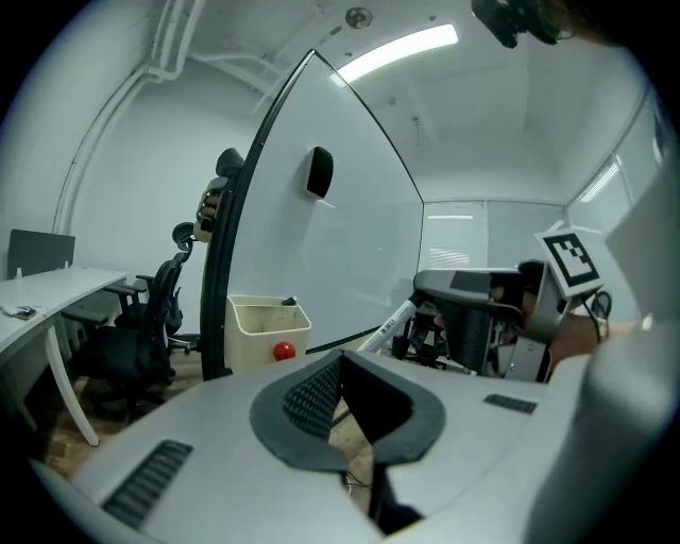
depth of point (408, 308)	16 cm
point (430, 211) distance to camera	223 cm
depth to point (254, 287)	27 cm
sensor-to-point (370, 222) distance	55 cm
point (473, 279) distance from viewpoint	12 cm
